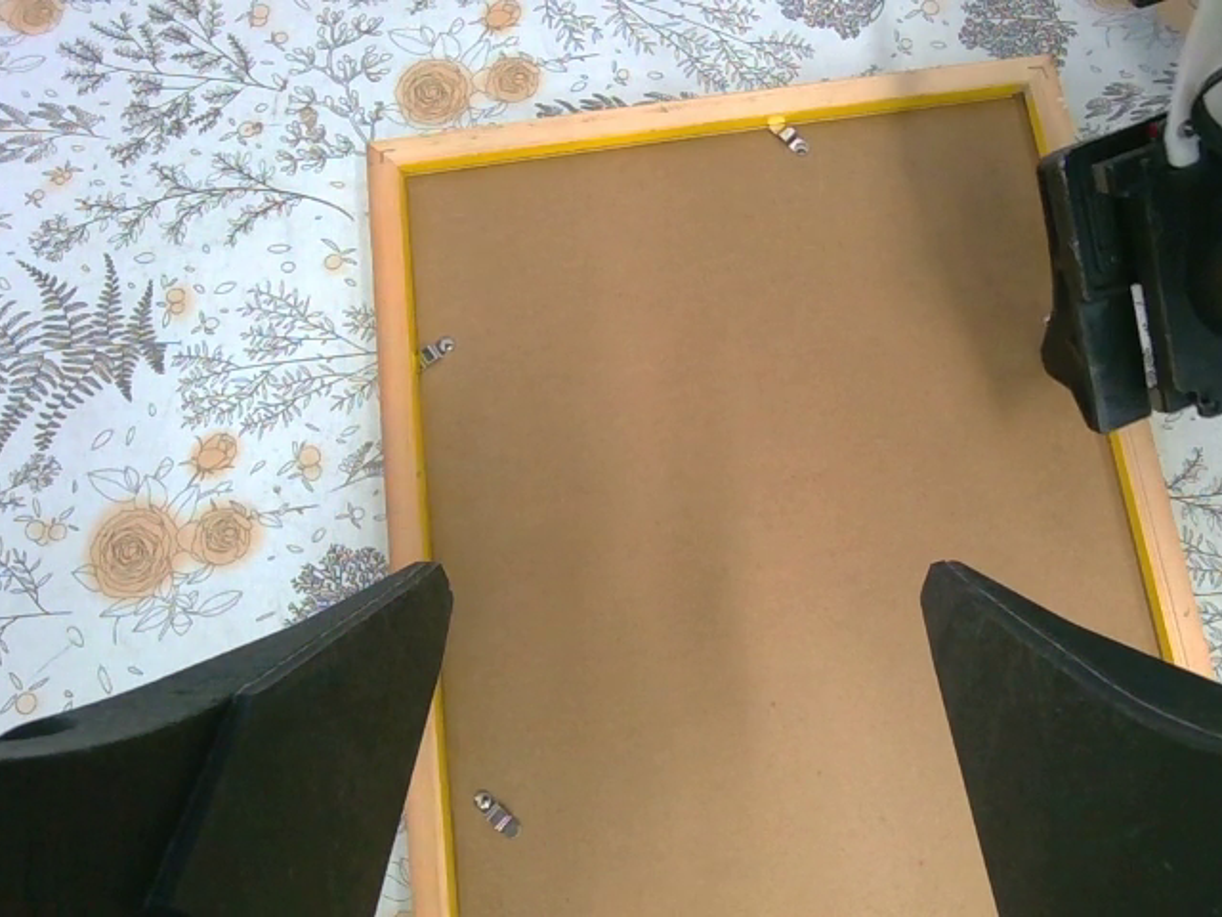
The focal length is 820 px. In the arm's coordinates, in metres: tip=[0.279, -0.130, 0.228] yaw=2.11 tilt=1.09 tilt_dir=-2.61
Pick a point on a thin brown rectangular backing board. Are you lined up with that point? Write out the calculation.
Thin brown rectangular backing board: at (751, 419)
Spot straight below the gripper: (695, 618)
Offset right in the image: about 0.026 m
Offset up in the image: about 0.090 m
Image right, in the arm's axes = (cos(yaw), sin(yaw)) = (cos(2.11), sin(2.11)) = (-0.513, 0.858)
Image up, in the arm's axes = (-sin(yaw), cos(yaw)) = (-0.858, -0.513)
Move = offset right * image right + offset up * image up = 0.026 * (-0.513, 0.858) + 0.090 * (-0.858, -0.513) = (-0.091, -0.024) m
Target = tip + move = (0.279, -0.130) + (-0.091, -0.024) = (0.188, -0.154) m
Length of the move = sqrt((-0.091)^2 + (-0.024)^2) = 0.094 m
Lined up (within 0.02 m)? 0.094 >= 0.02, so no
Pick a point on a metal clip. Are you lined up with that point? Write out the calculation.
Metal clip: at (432, 354)
Spot straight below the gripper: (695, 618)
Offset right in the image: about -0.125 m
Offset up in the image: about 0.122 m
Image right, in the arm's axes = (cos(yaw), sin(yaw)) = (cos(2.11), sin(2.11)) = (-0.513, 0.858)
Image up, in the arm's axes = (-sin(yaw), cos(yaw)) = (-0.858, -0.513)
Move = offset right * image right + offset up * image up = -0.125 * (-0.513, 0.858) + 0.122 * (-0.858, -0.513) = (-0.041, -0.170) m
Target = tip + move = (0.279, -0.130) + (-0.041, -0.170) = (0.238, -0.300) m
Length of the move = sqrt((-0.041)^2 + (-0.170)^2) = 0.175 m
Lined up (within 0.02 m)? 0.175 >= 0.02, so no
